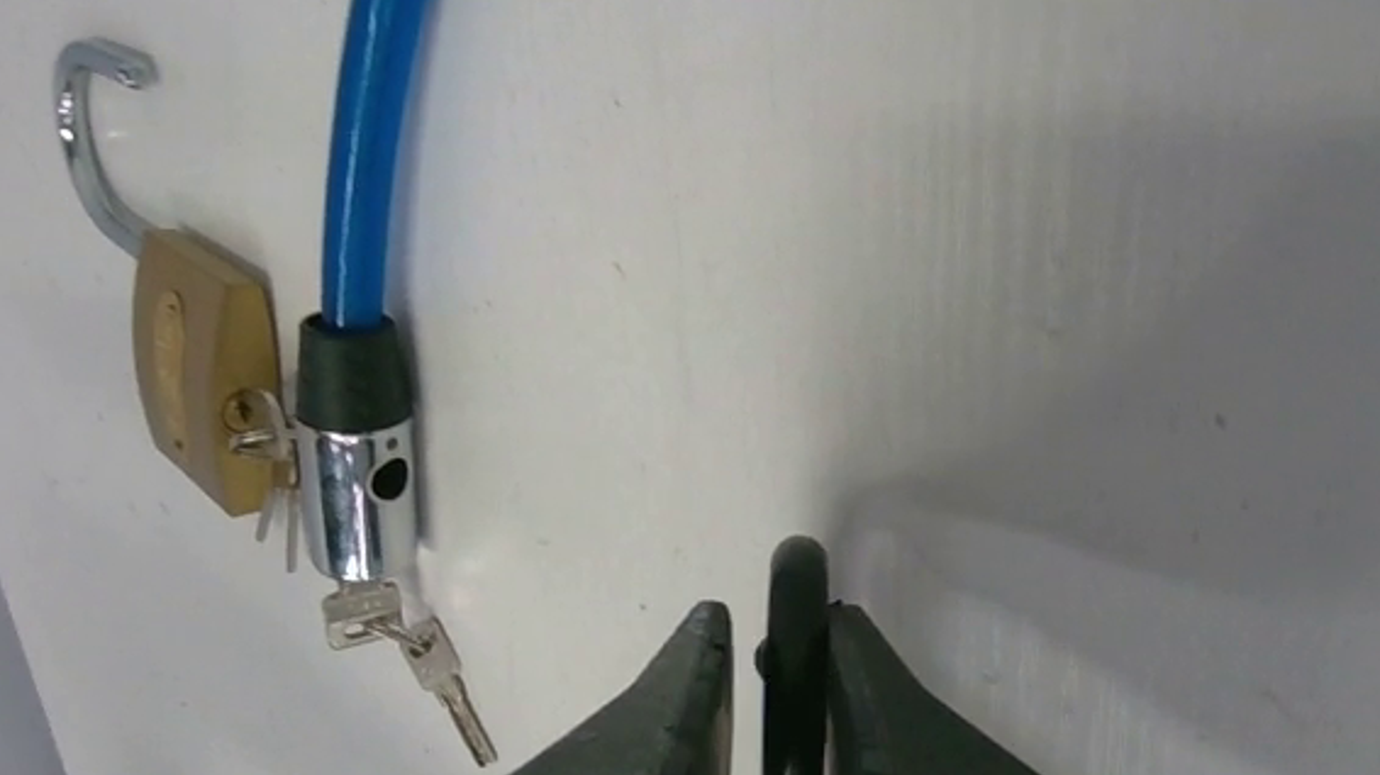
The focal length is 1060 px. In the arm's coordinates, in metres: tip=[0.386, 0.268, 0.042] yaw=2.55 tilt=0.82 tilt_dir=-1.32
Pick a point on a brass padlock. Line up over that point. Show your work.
Brass padlock: at (206, 342)
Going straight down, the gripper lands at: (877, 570)
Error right in the image ≈ -0.198 m
Error up in the image ≈ 0.011 m
Image right, in the arm's axes = (cos(yaw), sin(yaw)) = (cos(2.55), sin(2.55)) = (-0.830, 0.558)
Image up, in the arm's axes = (-sin(yaw), cos(yaw)) = (-0.558, -0.830)
Move = error right × image right + error up × image up = -0.198 × (-0.830, 0.558) + 0.011 × (-0.558, -0.830) = (0.158, -0.120) m
New position = tip + move = (0.386, 0.268) + (0.158, -0.120) = (0.544, 0.148) m
Distance to move = √(0.158² + (-0.120)²) = 0.198 m
Already lined up (within 0.02 m)? 0.198 ≥ 0.02, so no
